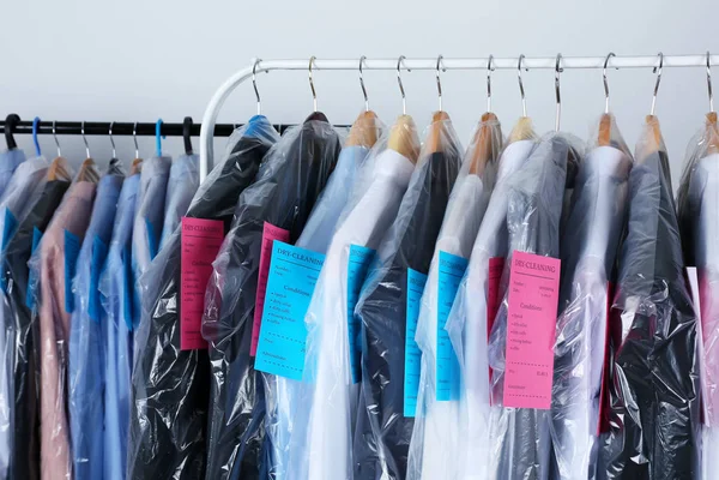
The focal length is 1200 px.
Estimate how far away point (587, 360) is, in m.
1.471
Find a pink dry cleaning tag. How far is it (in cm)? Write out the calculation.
Position in the image: (531, 330)
Endpoints: (526, 407), (535, 255)
Size in the image = √((535 - 526)² + (407 - 255)²) = 152 px
True size ≈ 18.8 cm
Depth = focal length × true size / size in the image = 1200 × 18.8 / 152 = 148.4 cm
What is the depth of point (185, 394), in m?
1.665
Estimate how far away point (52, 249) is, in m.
1.942
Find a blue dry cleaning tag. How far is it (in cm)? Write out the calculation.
Position in the image: (410, 341)
Endpoints: (410, 415), (415, 270)
Size in the image = √((415 - 410)² + (415 - 270)²) = 145 px
True size ≈ 18.5 cm
Depth = focal length × true size / size in the image = 1200 × 18.5 / 145 = 153.1 cm
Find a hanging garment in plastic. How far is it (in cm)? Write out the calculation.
Position in the image: (90, 334)
Endpoints: (80, 478), (107, 173)
Size in the image = √((107 - 80)² + (478 - 173)²) = 306 px
True size ≈ 48.8 cm
Depth = focal length × true size / size in the image = 1200 × 48.8 / 306 = 191.4 cm
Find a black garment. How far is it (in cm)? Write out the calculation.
Position in the image: (159, 336)
Endpoints: (149, 477), (253, 120)
Size in the image = √((253 - 149)² + (477 - 120)²) = 372 px
True size ≈ 51.5 cm
Depth = focal length × true size / size in the image = 1200 × 51.5 / 372 = 166.1 cm
